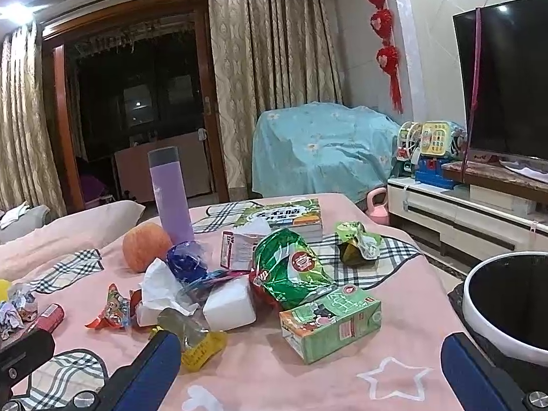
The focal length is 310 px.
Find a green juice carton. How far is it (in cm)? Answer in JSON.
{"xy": [331, 324], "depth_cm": 25.8}
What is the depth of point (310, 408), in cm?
21.0
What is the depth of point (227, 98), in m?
2.231
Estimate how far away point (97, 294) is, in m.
0.372
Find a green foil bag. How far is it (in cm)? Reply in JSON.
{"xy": [290, 270], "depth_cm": 31.2}
